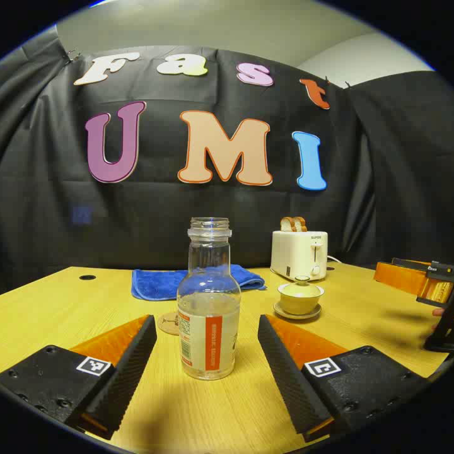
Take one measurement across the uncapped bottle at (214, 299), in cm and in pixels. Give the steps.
Physical size ~ 5.9 cm
Edge pixels: (176, 296), (240, 301)
Size in the image = sqrt((240 - 176)**2 + (301 - 296)**2) = 64 px
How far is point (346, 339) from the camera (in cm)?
22.1
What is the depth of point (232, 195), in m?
0.690
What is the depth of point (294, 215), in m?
0.728
